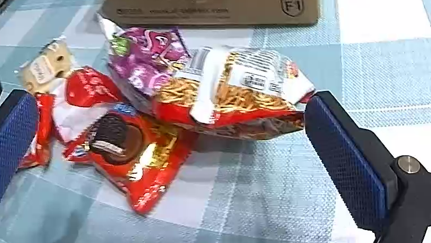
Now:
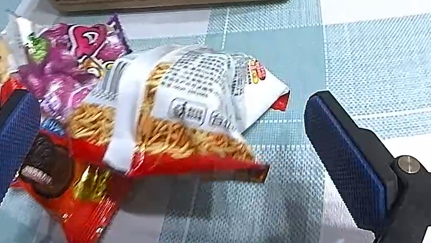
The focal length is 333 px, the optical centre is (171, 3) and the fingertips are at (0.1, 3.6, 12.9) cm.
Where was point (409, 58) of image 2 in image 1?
[407, 70]
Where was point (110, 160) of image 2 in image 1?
[193, 116]
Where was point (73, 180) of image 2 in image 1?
[141, 150]
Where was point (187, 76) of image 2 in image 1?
[252, 60]
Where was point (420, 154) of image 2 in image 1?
[418, 152]
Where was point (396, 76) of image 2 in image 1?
[396, 82]
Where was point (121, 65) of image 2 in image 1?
[204, 51]
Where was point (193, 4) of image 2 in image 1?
[238, 23]
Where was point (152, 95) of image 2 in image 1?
[229, 70]
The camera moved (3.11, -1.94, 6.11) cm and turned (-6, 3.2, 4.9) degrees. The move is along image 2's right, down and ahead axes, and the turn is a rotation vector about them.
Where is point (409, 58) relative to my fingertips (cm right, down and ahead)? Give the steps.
Same point in image 1: (407, 70)
Lens distortion: noticeable, but triangulation still works here
Corrected for the turn = (407, 70) rotated by (6, -3.2, -4.9) degrees = (381, 14)
Shift in y = 14 - 58 = -44 px
Pixels from centre = 14 - 3 = 11 px
Depth = (focal length · move down - pixels from centre · move ahead) / shift = (333 · (-1.94) - 11 · 6.11) / (-44) = (-646.02 - 67.21) / (-44) = -713.23 / (-44) = 16.2 cm
Right of the camera ≈ 14.5 cm
Down from the camera ≈ 3.4 cm
Offset = (right, down, depth) - fingertips = (14.5, 3.4, 16.2) - (0.1, 3.6, 12.9) = (14.4, -0.2, 3.3) cm
Would the fingertips close on that exact spot? no
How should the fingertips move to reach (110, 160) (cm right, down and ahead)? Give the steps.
Same point in image 1: (193, 116)
Lens distortion: too large to triangulate
Depth by eye ≈ 12.2 cm
Right of the camera ≈ -2.5 cm
Down from the camera ≈ 6.3 cm
Offset = (right, down, depth) - fingertips = (-2.5, 6.3, 12.2) - (0.1, 3.6, 12.9) = (-2.6, 2.7, -0.7) cm
Would the fingertips close on that exact spot? no
